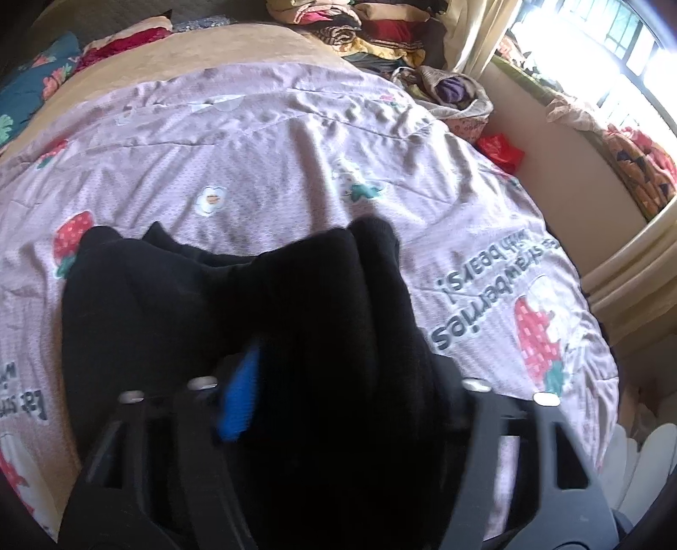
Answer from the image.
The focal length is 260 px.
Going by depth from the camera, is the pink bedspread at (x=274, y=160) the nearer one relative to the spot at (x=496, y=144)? Yes
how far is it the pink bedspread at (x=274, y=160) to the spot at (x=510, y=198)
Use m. Approx. 0.32 meters
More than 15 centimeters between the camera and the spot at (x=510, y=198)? Yes
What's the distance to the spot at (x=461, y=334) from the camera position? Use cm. Approx. 18 centimeters
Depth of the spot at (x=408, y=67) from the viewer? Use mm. Approx. 1095 millimeters
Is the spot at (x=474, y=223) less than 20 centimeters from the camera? No
